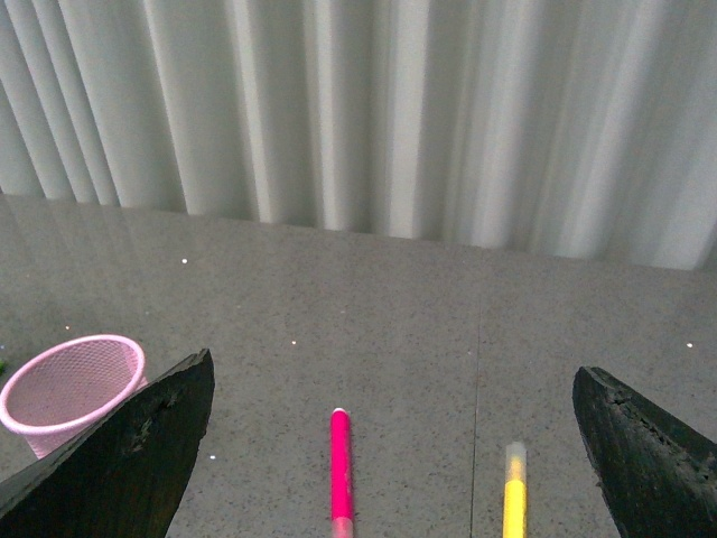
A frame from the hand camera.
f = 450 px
If I'm looking through this camera, how far away is the pink pen, in cm? Just the number.
31.9
Across and up/down, how far is the pink pen from where the TCP is pointing, in cm? Just the number. Use signs: + is right and up.
[-2.0, -23.3]
The yellow marker, left of the hand or right of it?
right
What forward distance along the approach axis separates the fingertips from the yellow marker, in cm? Just the number.
15.8
What up/down adjustment of the end effector, in its own frame, centers it on the yellow marker, in cm? Just the number. Use signs: + is up.
-23.3
